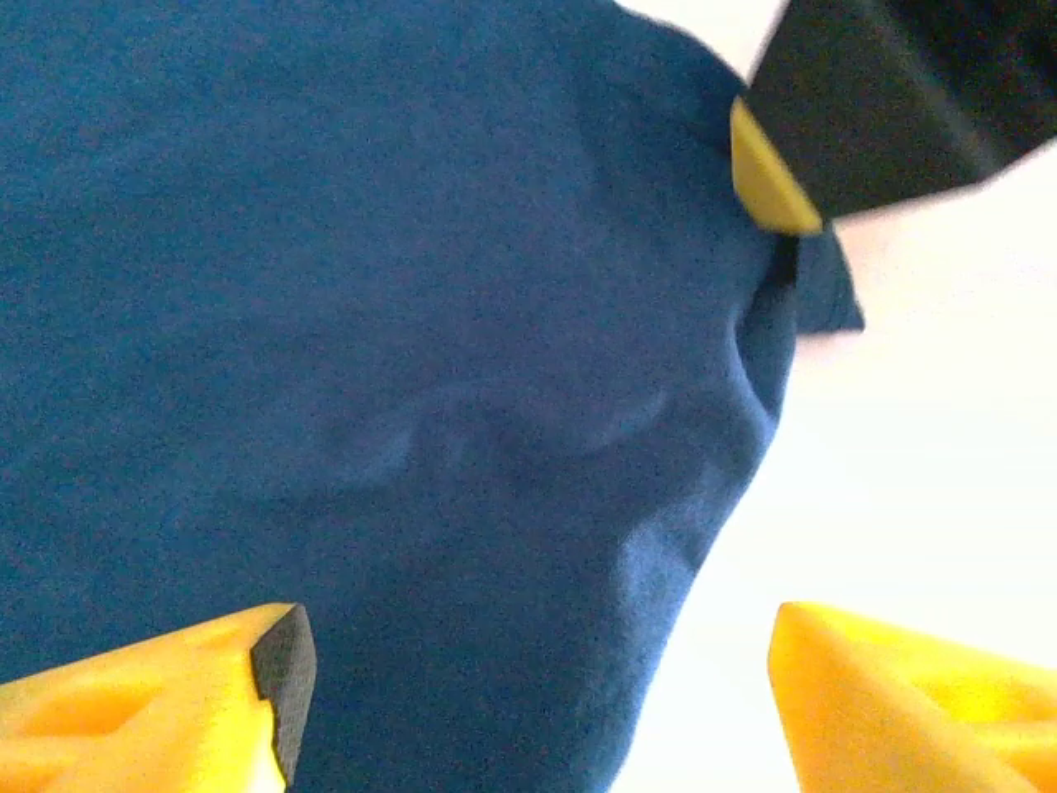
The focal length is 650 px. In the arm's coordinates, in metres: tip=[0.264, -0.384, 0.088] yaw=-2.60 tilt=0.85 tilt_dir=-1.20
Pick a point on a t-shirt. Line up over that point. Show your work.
T-shirt: at (402, 318)
Going straight down, the gripper lands at: (491, 646)
Error right in the picture ≈ -0.026 m
Error up in the picture ≈ 0.083 m
Picture right, in the arm's axes = (cos(yaw), sin(yaw)) = (cos(-2.60), sin(-2.60)) = (-0.857, -0.516)
Picture up, in the arm's axes = (-sin(yaw), cos(yaw)) = (0.516, -0.857)
Move = error right × picture right + error up × picture up = -0.026 × (-0.857, -0.516) + 0.083 × (0.516, -0.857) = (0.065, -0.058) m
New position = tip + move = (0.264, -0.384) + (0.065, -0.058) = (0.329, -0.442) m
Length of the move = √(0.065² + (-0.058)²) = 0.087 m
Lined up before the move (within 0.02 m)? 0.087 ≥ 0.02, so no
